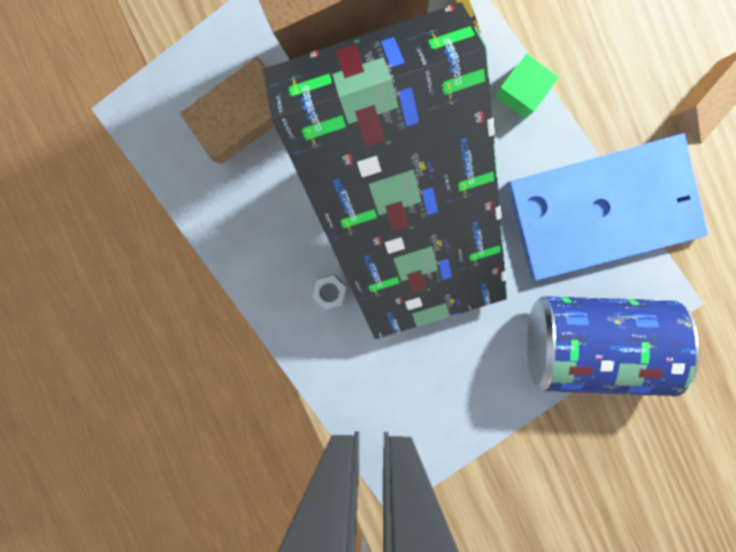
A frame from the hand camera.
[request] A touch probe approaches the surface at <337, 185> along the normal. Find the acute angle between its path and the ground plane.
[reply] ~40 deg
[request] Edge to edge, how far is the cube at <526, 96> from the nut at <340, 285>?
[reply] ~0.198 m
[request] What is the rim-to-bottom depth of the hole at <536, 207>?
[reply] ~0.006 m
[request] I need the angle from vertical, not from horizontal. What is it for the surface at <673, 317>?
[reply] ~43 deg
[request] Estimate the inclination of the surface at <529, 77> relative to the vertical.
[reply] ~90 deg
